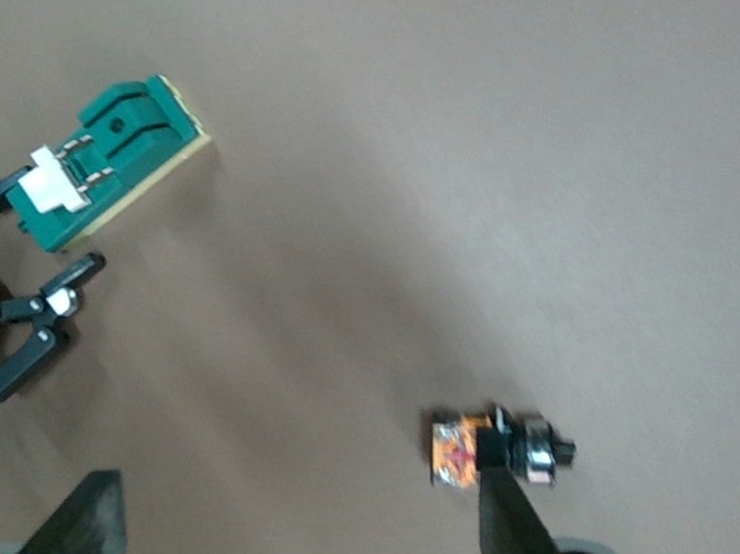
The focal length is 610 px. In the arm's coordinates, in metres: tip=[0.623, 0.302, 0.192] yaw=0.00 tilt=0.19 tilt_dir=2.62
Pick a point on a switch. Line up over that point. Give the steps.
Switch: pixel (107, 161)
Spot straight below the gripper: (374, 360)
Offset right in the picture ≈ -0.149 m
Offset up in the picture ≈ 0.119 m
Picture right, in the arm's axes = (cos(yaw), sin(yaw)) = (cos(0.00), sin(0.00)) = (1.000, 0.000)
Picture up, in the arm's axes = (-sin(yaw), cos(yaw)) = (0.000, 1.000)
Move = offset right × picture right + offset up × picture up = -0.149 × (1.000, 0.000) + 0.119 × (0.000, 1.000) = (-0.149, 0.119) m
New position = tip + move = (0.623, 0.302) + (-0.149, 0.119) = (0.474, 0.421) m
Distance to move = √((-0.149)² + 0.119²) = 0.191 m
Lined up before moving (within 0.02 m)? 0.191 ≥ 0.02, so no
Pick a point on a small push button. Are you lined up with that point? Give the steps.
Small push button: pixel (460, 454)
Spot straight below the gripper: (374, 360)
Offset right in the picture ≈ 0.049 m
Offset up in the picture ≈ -0.046 m
Picture right, in the arm's axes = (cos(yaw), sin(yaw)) = (cos(0.00), sin(0.00)) = (1.000, 0.000)
Picture up, in the arm's axes = (-sin(yaw), cos(yaw)) = (0.000, 1.000)
Move = offset right × picture right + offset up × picture up = 0.049 × (1.000, 0.000) + (-0.046) × (0.000, 1.000) = (0.049, -0.046) m
New position = tip + move = (0.623, 0.302) + (0.049, -0.046) = (0.672, 0.256) m
Distance to move = √(0.049² + (-0.046)²) = 0.067 m
Lined up (within 0.02 m)? 0.067 ≥ 0.02, so no
